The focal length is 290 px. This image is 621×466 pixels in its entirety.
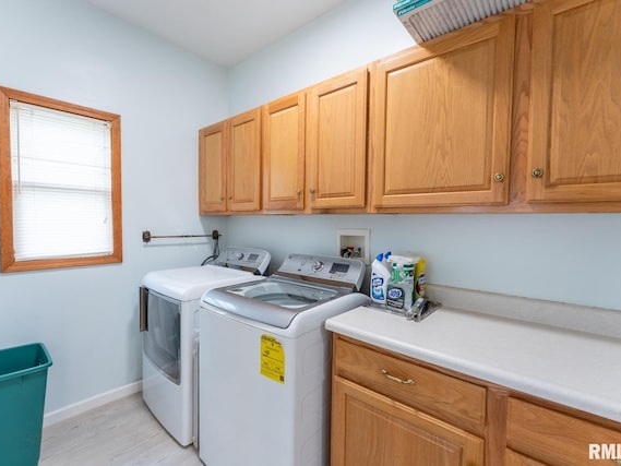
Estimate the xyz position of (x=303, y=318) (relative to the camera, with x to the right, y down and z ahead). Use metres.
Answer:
(-0.03, 0.35, 1.20)

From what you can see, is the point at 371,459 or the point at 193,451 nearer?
the point at 371,459

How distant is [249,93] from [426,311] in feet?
7.24

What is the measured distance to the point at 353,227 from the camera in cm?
187

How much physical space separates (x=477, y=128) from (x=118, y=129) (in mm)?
2208

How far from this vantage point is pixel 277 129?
1815 mm

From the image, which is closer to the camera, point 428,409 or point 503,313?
point 428,409

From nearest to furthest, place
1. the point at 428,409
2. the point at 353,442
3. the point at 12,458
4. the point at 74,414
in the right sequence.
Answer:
1. the point at 428,409
2. the point at 353,442
3. the point at 12,458
4. the point at 74,414

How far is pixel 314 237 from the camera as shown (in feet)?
6.79

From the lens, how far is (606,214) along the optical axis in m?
1.14

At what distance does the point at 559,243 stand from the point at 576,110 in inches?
21.5

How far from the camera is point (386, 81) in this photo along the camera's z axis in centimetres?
135

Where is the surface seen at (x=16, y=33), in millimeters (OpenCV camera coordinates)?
(-1659, -1129, 1637)

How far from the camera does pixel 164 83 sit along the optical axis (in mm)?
2275

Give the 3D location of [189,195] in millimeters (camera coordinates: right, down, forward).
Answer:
(-1021, -314, 2465)

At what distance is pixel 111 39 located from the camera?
78.8 inches

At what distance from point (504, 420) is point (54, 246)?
2.41 m

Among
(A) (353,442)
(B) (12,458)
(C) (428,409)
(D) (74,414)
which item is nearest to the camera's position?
(C) (428,409)

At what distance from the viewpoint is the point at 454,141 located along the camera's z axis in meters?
1.17

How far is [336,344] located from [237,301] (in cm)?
50

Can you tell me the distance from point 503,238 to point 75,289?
2.50m

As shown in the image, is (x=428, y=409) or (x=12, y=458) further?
(x=12, y=458)

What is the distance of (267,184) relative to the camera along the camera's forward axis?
1901 millimetres
